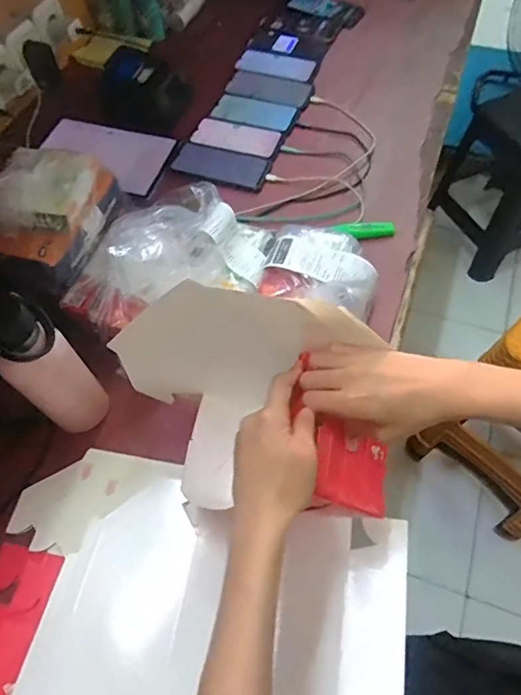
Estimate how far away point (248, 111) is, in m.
0.91
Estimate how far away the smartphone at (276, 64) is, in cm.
98.2
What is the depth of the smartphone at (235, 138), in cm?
87.8
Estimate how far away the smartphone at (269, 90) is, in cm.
94.0
